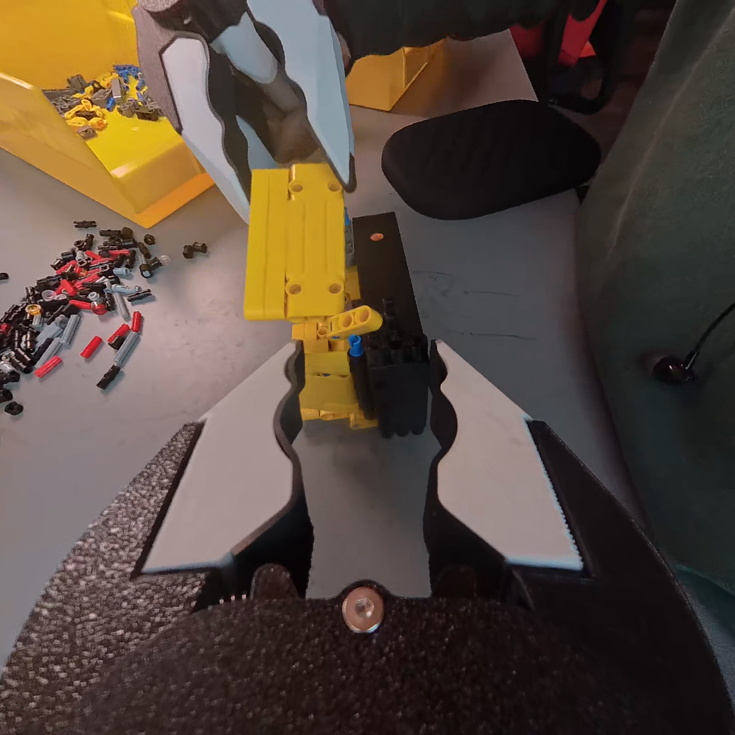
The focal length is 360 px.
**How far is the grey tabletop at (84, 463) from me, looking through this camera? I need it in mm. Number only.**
200

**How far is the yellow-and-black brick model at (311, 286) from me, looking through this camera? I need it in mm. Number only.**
142

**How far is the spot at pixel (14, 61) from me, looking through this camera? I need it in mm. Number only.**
386

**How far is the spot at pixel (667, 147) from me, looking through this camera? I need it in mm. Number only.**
182

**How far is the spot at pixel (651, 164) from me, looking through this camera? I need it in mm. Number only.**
191

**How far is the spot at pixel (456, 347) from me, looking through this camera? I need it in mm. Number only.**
232

